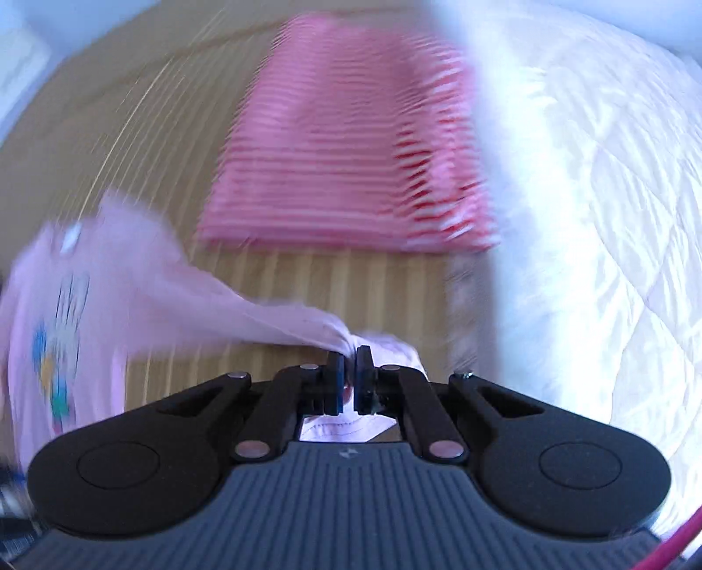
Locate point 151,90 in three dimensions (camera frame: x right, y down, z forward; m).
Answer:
(-0.322, -0.310, 0.387)

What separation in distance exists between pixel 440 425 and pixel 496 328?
167mm

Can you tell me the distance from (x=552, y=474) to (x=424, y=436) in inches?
1.09

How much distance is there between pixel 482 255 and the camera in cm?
22.3

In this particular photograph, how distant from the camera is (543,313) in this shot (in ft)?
0.676

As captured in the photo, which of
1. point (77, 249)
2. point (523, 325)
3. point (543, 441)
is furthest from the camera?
point (77, 249)

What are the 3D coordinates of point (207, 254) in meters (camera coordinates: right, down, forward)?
(-0.115, -0.024, 0.244)

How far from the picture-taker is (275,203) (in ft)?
0.781

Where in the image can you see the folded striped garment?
[351,167]

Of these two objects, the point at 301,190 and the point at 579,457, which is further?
the point at 301,190

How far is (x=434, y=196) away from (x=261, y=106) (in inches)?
6.45

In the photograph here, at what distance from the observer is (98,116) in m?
0.417

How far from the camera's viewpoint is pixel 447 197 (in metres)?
0.224

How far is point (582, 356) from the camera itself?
0.615 ft

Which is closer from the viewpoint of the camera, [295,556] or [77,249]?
[295,556]

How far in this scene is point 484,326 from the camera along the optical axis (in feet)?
0.698

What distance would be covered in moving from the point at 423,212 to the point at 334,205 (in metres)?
0.064

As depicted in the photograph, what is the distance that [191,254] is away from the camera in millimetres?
246
